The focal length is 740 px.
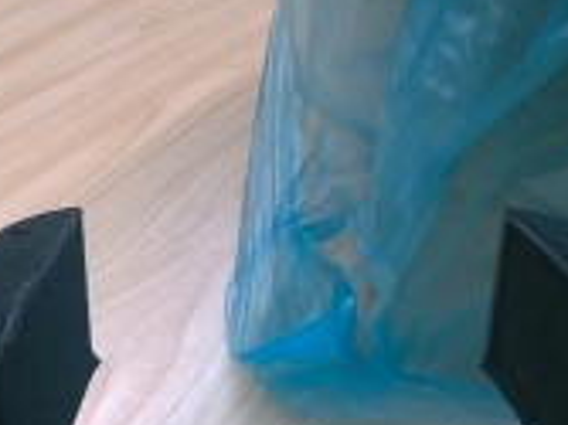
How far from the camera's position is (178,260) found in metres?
0.306

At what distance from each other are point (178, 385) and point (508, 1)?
184 millimetres

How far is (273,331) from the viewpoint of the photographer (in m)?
0.247

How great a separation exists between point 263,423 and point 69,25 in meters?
0.276

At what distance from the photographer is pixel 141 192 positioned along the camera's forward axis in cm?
33.3

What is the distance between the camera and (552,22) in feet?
0.418

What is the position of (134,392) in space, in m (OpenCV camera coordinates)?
(-0.055, 0.066, 0.262)

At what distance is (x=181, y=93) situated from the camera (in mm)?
384

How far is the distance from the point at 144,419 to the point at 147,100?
0.598ft

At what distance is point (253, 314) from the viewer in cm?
25.1

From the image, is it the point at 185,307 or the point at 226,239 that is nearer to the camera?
the point at 185,307

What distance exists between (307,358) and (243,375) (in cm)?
3.4

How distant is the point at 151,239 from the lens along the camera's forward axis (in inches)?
12.36

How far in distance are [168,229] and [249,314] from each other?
8.0 cm

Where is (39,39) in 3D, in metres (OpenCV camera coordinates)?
(-0.139, -0.098, 0.417)

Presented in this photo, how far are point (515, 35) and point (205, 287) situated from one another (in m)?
0.189

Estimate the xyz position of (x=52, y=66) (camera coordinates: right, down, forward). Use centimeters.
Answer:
(-12.6, -7.9, 39.9)

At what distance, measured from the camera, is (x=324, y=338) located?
239 mm

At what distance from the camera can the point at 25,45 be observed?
0.411m
